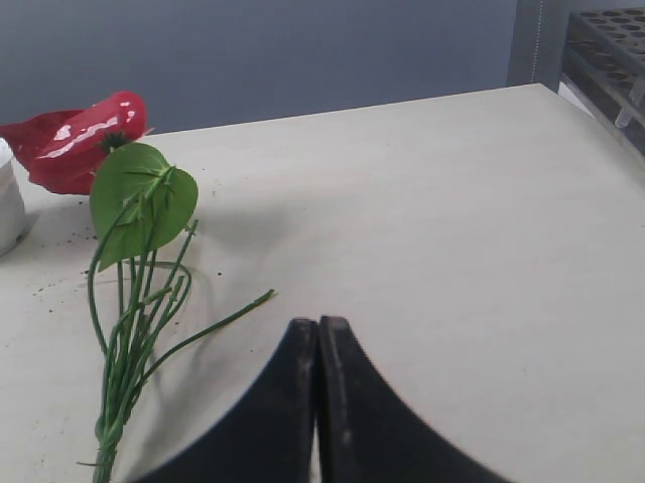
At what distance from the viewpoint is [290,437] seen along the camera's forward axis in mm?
69

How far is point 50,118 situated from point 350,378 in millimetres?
468

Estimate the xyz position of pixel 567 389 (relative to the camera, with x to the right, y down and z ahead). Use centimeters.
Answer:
(14.3, 9.8, 29.1)

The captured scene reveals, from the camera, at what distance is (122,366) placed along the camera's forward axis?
0.311 m

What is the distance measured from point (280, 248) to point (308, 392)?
0.352 meters

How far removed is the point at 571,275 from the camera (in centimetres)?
36.7

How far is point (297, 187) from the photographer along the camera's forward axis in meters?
0.516

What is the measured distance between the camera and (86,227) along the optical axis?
0.495m

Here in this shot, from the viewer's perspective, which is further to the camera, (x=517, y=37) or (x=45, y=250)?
(x=517, y=37)

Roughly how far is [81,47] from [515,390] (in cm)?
83.8

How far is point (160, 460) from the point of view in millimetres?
298

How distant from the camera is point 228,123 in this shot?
3.049 ft

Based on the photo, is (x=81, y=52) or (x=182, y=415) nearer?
(x=182, y=415)

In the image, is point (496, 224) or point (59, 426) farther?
point (496, 224)

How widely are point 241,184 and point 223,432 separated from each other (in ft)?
1.549

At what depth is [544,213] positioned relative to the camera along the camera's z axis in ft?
1.419

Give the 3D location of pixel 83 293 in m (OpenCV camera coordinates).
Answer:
(-0.198, 0.060, 0.416)

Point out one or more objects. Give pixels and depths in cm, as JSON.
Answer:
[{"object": "red flower", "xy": [82, 136], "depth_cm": 41.7}, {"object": "rack", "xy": [610, 51], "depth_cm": 51.5}]
